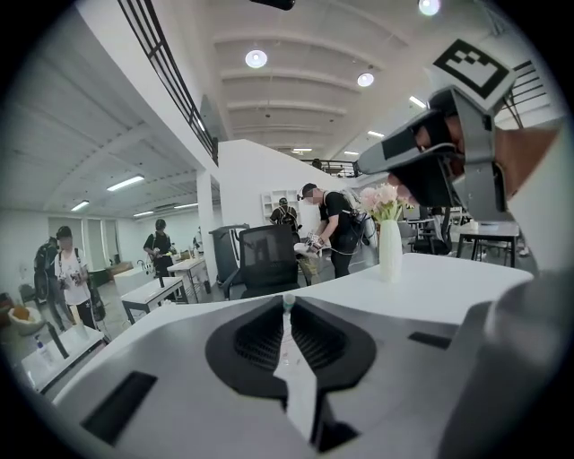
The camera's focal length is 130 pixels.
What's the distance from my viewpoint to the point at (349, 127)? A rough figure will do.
603 cm

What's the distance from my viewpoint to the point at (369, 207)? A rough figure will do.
43 cm

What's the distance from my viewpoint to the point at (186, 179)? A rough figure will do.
302 cm

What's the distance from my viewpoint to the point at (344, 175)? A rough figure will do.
658 cm

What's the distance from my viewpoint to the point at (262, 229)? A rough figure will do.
128 cm

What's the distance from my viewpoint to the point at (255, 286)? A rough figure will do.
114 cm

